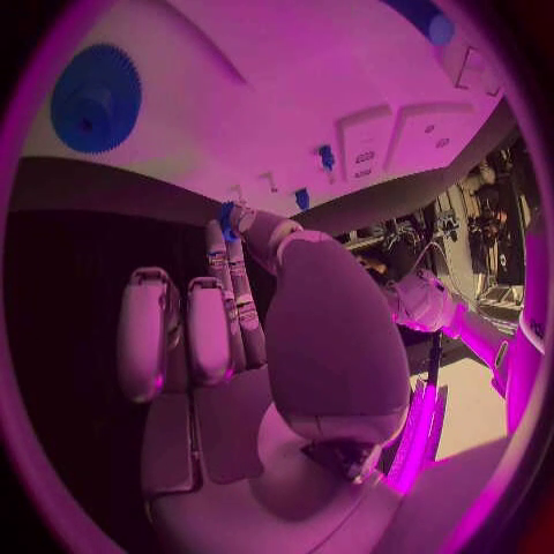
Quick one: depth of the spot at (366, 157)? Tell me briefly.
Maybe 147 millimetres.
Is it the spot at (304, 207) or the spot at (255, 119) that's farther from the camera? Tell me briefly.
The spot at (304, 207) is further.
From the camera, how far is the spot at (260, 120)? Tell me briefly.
Roughly 97 millimetres from the viewpoint.
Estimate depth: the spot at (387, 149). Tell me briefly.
134 millimetres.
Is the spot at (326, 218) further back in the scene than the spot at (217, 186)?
yes
